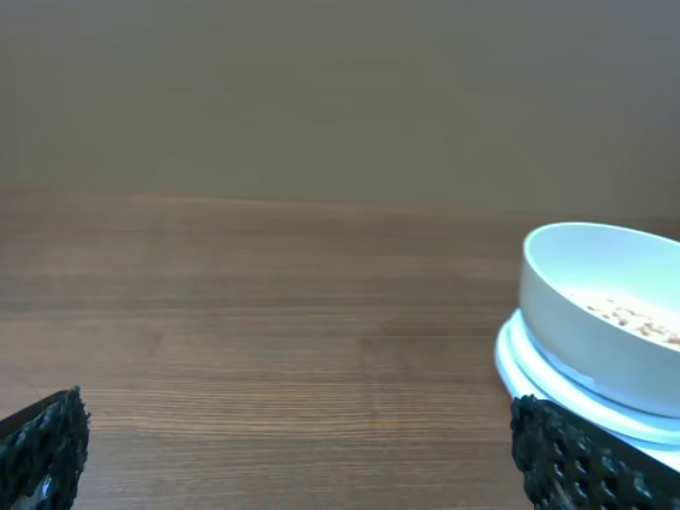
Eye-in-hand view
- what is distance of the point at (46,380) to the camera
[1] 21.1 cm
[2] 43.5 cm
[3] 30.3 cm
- [3] 30.3 cm
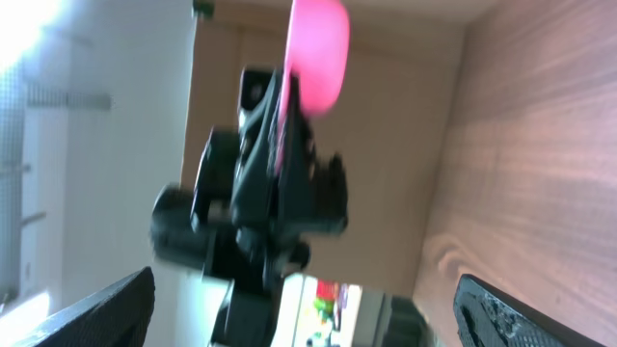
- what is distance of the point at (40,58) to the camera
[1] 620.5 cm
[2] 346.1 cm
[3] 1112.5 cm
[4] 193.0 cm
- [4] 193.0 cm
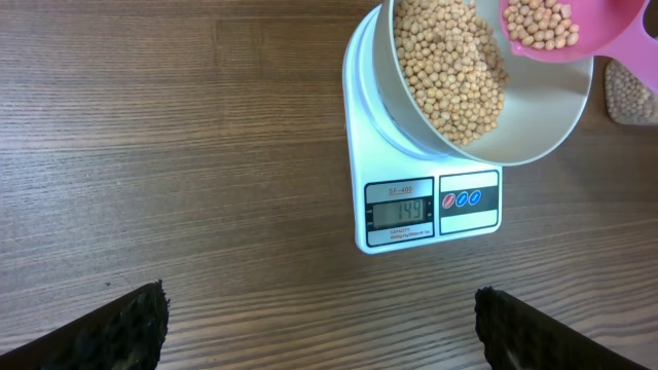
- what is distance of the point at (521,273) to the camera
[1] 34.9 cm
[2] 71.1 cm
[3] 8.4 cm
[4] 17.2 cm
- [1] 34.9 cm
